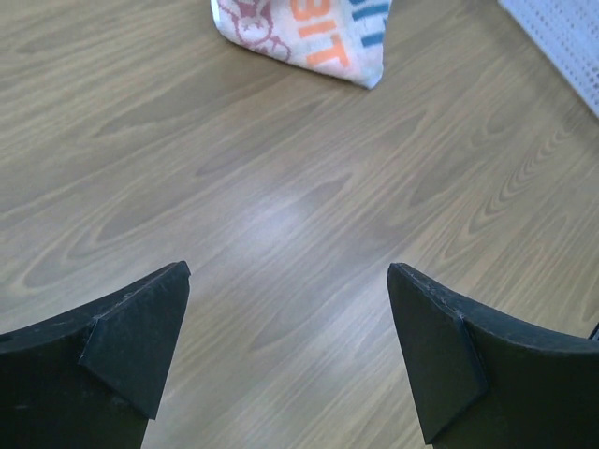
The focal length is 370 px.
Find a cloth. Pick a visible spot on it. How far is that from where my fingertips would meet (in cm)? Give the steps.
Where the fingertips would meet: at (287, 269), depth ≈ 14.9 cm
Cloth: at (331, 37), depth ≈ 36.5 cm
Forward = object depth - fingertip depth = 36.5 - 14.9 = 21.6 cm
Right of the fingertips ≈ 3.5 cm
Down from the fingertips ≈ -20.9 cm
Straight-line distance = sqrt(forward^2 + right^2 + down^2) = sqrt(21.6^2 + 3.5^2 + (-20.9)^2) = 30.3 cm
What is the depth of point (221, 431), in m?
0.280
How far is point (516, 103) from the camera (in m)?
0.475
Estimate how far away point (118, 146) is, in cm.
30.8
